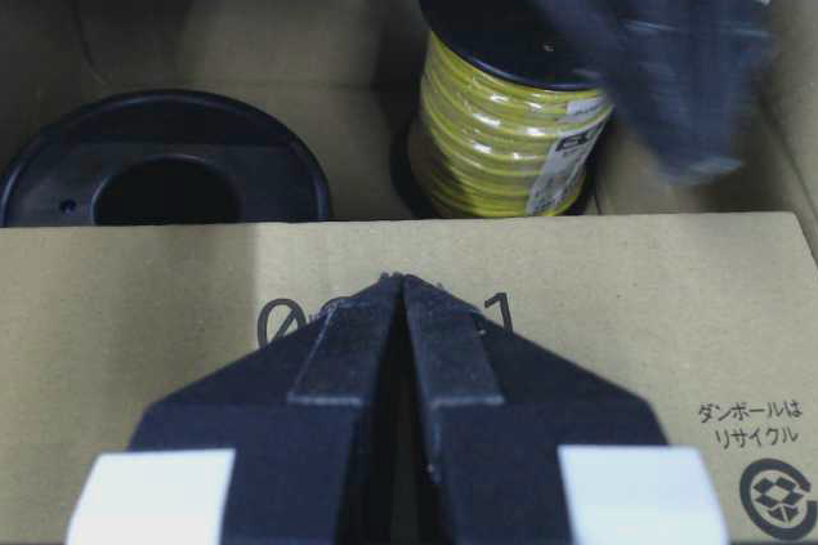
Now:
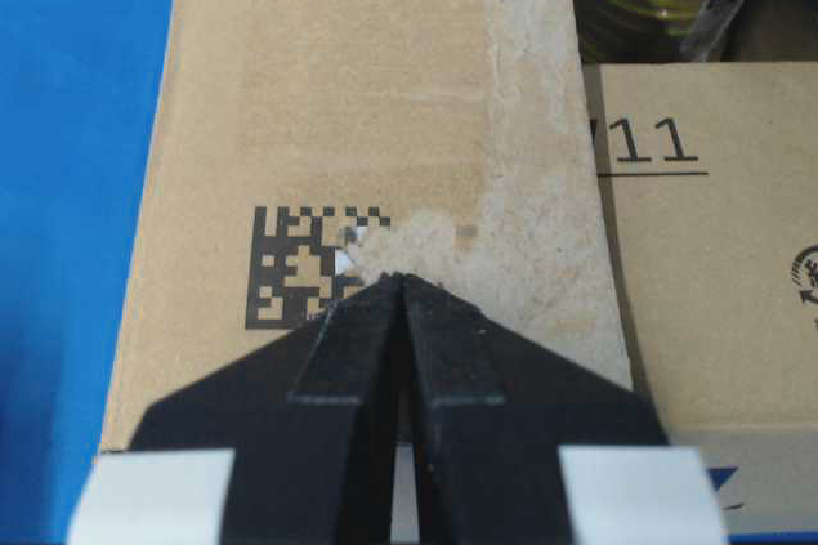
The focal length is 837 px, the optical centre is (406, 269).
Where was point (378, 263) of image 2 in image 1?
hidden
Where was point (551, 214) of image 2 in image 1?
hidden
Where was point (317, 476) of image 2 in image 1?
on the gripper
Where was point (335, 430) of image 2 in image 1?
on the gripper
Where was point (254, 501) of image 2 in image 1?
on the gripper
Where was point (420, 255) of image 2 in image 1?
hidden
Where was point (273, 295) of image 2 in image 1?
out of view
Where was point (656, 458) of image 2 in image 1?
on the gripper
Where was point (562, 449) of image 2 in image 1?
on the gripper
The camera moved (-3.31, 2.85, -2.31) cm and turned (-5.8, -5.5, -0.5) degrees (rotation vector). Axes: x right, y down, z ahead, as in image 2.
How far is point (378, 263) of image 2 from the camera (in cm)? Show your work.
Match in image 1: hidden, so can't triangulate
Depth by eye ≈ 17.5 cm
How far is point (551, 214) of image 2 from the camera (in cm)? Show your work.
Match in image 1: hidden, so can't triangulate
Depth by eye ≈ 18.1 cm
